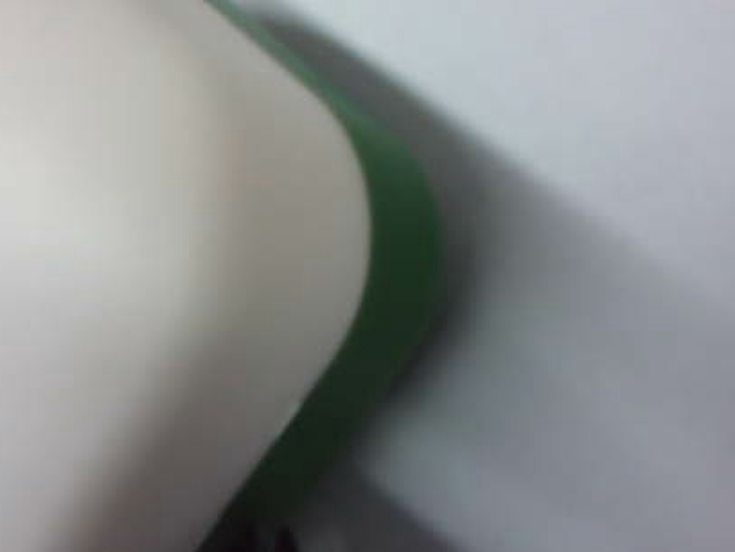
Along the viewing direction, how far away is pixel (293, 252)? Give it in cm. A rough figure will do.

8 cm

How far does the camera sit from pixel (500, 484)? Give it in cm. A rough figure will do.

11 cm

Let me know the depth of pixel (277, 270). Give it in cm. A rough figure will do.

8 cm

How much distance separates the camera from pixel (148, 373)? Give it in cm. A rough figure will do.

7 cm

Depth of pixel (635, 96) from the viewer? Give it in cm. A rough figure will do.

11 cm

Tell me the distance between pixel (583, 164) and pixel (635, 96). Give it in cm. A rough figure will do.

1 cm

